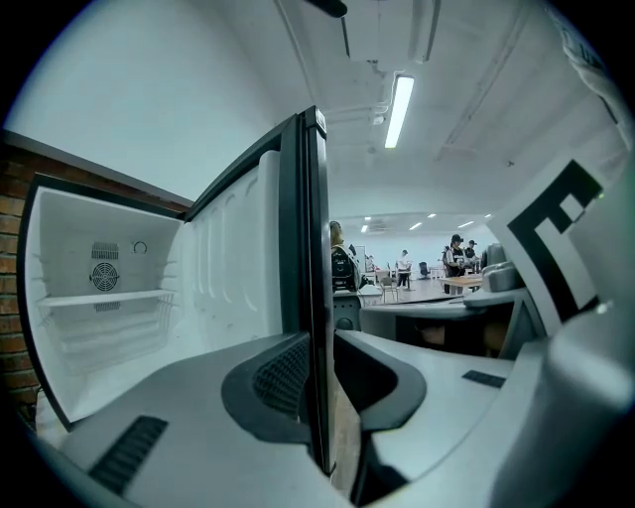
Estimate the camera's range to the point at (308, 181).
around 0.4ft

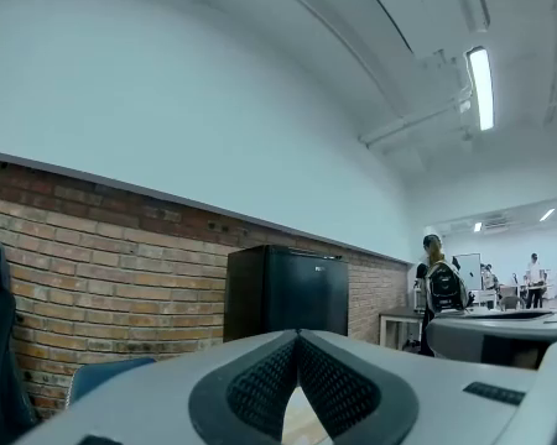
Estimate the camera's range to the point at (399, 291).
around 7.6ft

